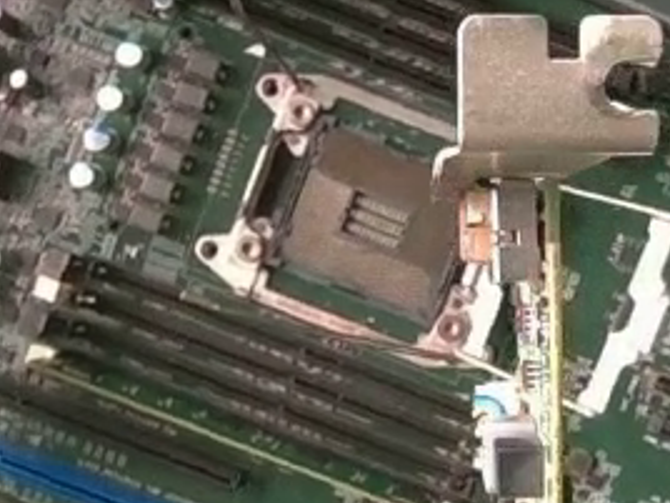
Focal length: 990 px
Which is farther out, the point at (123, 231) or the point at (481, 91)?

the point at (123, 231)

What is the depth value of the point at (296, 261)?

approximately 32.4cm

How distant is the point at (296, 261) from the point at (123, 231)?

approximately 5.8cm

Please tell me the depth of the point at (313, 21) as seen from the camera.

approximately 32.9cm

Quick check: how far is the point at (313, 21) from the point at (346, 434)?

approximately 13.4cm

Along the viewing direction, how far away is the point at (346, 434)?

approximately 31.8cm

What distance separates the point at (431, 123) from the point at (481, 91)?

approximately 20.1cm

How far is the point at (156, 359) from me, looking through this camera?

approximately 32.6cm

